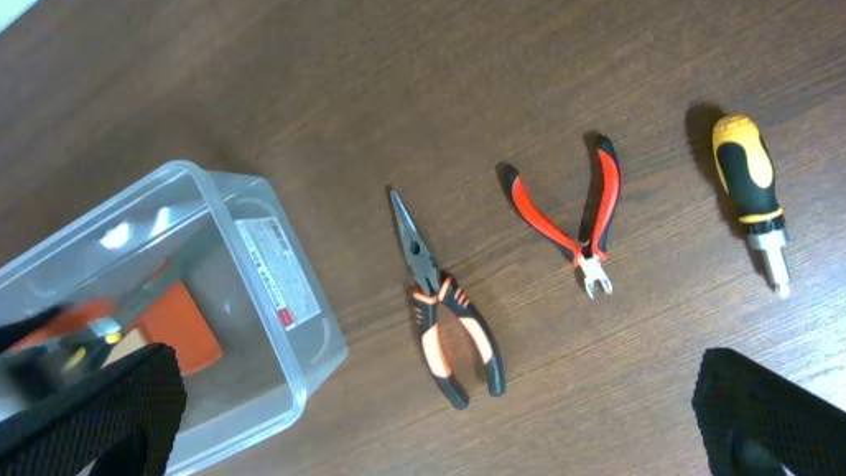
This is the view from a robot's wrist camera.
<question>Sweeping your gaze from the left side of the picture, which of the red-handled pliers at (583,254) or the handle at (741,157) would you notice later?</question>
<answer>the handle</answer>
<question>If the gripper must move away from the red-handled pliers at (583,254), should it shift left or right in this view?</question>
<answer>left</answer>
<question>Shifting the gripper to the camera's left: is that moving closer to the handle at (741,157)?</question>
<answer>no</answer>
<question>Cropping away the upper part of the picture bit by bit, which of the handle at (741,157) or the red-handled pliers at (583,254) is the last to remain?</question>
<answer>the red-handled pliers</answer>
